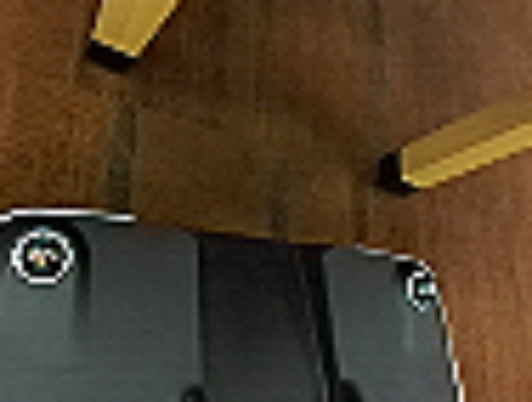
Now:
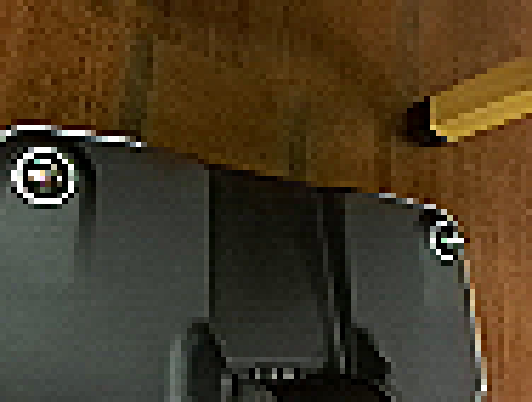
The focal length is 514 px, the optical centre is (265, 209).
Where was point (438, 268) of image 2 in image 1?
[416, 319]
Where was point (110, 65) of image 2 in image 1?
[96, 136]
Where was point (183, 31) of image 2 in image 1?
[165, 100]
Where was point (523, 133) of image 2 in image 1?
[490, 176]
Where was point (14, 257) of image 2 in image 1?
[14, 336]
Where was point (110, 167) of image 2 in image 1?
[103, 243]
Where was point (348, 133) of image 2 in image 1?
[325, 186]
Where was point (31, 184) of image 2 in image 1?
[28, 264]
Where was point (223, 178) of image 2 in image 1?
[211, 245]
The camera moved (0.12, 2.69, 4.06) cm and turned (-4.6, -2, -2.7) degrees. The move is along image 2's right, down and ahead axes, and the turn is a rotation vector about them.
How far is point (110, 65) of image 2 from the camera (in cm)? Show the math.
Same point in image 1: (96, 136)
Lens distortion: small
With the camera's turn undone = (96, 136) rotated by (4.6, 2, 2.7) degrees = (118, 87)
Disparity in y = 87 - 65 = 22 px
Pixels from centre = 87 - 209 = -122 px
Depth = (focal length * move down - pixels from centre * move ahead) / disparity = (514 * 2.69 - (-122) * 4.06) / 22 = (1382.66 - (-495.32)) / 22 = 1877.98 / 22 = 85.4 cm
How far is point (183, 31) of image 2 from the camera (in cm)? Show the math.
Same point in image 1: (165, 100)
Lens distortion: small
With the camera's turn undone = (165, 100) rotated by (4.6, 2, 2.7) degrees = (188, 53)
Disparity in y = 53 - 31 = 22 px
Pixels from centre = 53 - 209 = -156 px
Depth = (focal length * move down - pixels from centre * move ahead) / disparity = (514 * 2.69 - (-156) * 4.06) / 22 = (1382.66 - (-633.36)) / 22 = 2016.02 / 22 = 91.6 cm
